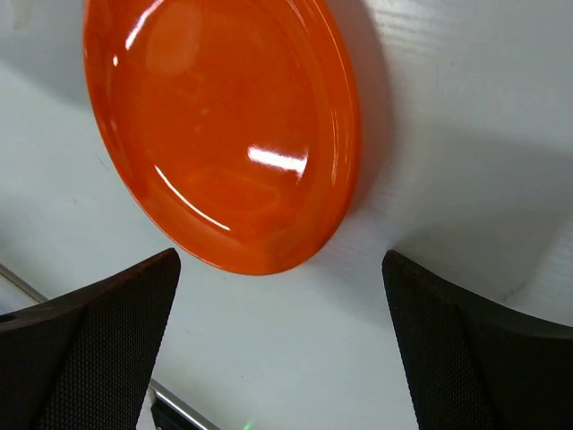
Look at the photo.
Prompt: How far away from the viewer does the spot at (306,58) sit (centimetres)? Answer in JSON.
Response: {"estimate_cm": 11.8}

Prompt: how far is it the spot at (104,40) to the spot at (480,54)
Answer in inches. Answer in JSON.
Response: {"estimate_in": 6.3}

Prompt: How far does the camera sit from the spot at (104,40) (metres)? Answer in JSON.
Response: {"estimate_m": 0.163}

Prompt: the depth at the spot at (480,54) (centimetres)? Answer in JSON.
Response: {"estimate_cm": 9.9}

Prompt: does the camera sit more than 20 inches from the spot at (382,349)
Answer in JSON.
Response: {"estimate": false}

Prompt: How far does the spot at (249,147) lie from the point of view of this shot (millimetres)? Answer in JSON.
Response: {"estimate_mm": 153}

